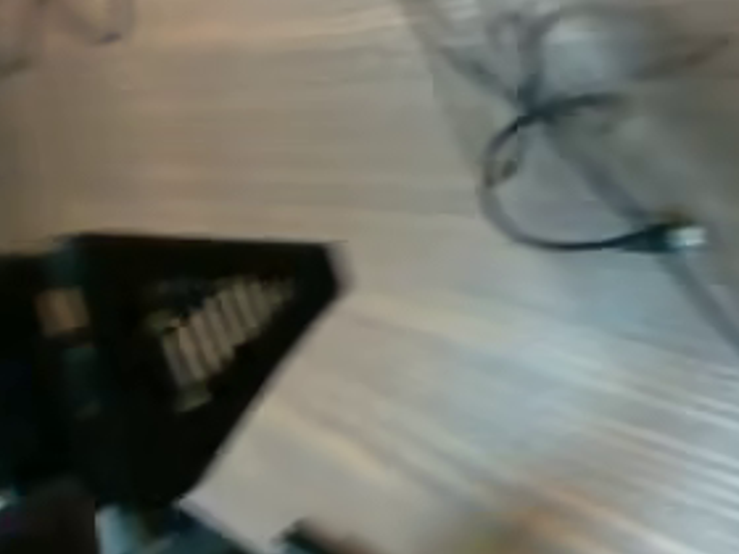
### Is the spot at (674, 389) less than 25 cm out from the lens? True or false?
False.

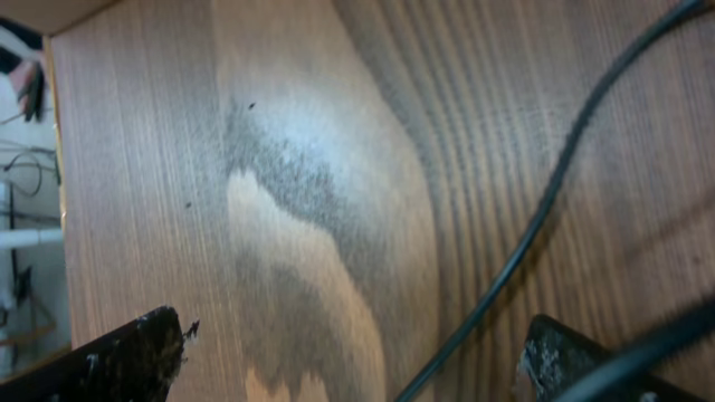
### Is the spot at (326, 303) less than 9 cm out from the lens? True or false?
False.

